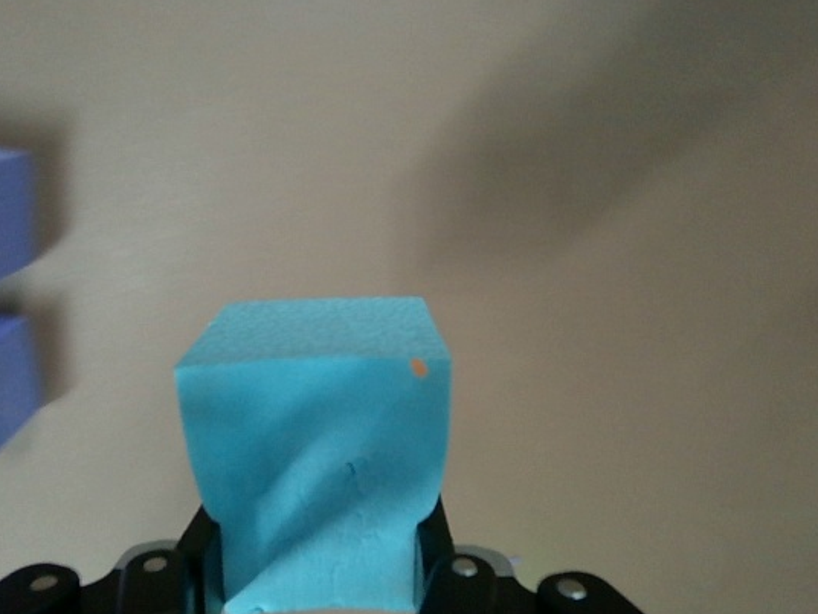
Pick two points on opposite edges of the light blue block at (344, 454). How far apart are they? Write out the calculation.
True span ≈ 5.4 cm
Edge pixels: (192, 459), (445, 452)
Span in the image = sqrt((445 - 192)^2 + (459 - 452)^2) = 253 px
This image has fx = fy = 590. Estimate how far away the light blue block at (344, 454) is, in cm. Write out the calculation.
Distance from the camera = focal length * true span / span in the image = 590 * 5.4 / 253 = 12.6 cm
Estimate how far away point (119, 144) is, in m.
0.293
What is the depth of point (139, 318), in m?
0.329
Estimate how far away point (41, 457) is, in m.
0.368
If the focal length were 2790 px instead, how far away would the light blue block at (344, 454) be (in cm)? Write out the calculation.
Distance from the camera = focal length * true span / span in the image = 2790 * 5.4 / 253 = 59.5 cm
